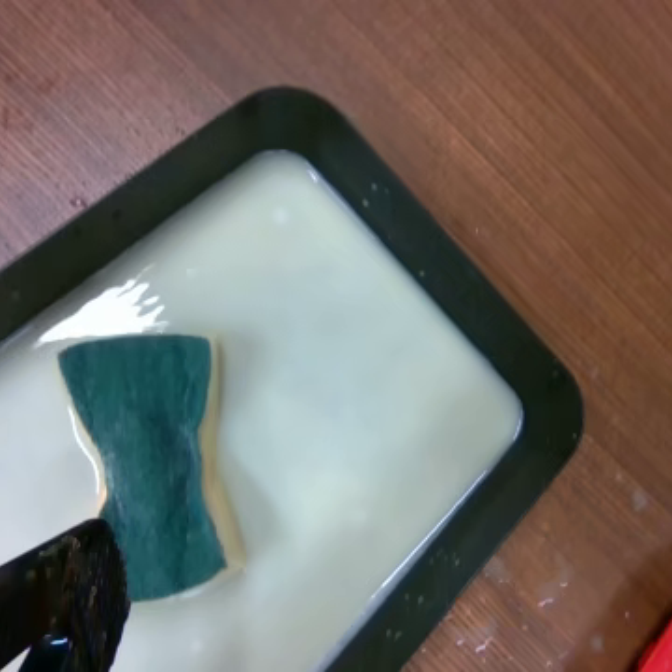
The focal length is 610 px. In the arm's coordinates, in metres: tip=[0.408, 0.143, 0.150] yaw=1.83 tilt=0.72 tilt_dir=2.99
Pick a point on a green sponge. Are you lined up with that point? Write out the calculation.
Green sponge: pixel (140, 379)
Spot straight below the gripper: (292, 493)
Error right in the picture ≈ -0.057 m
Error up in the picture ≈ 0.039 m
Picture right, in the arm's axes = (cos(yaw), sin(yaw)) = (cos(1.83), sin(1.83)) = (-0.256, 0.967)
Picture up, in the arm's axes = (-sin(yaw), cos(yaw)) = (-0.967, -0.256)
Move = error right * picture right + error up * picture up = -0.057 * (-0.256, 0.967) + 0.039 * (-0.967, -0.256) = (-0.023, -0.065) m
New position = tip + move = (0.408, 0.143) + (-0.023, -0.065) = (0.385, 0.078) m
Length of the move = sqrt((-0.023)^2 + (-0.065)^2) = 0.069 m
Lined up (within 0.02 m)? 0.069 >= 0.02, so no
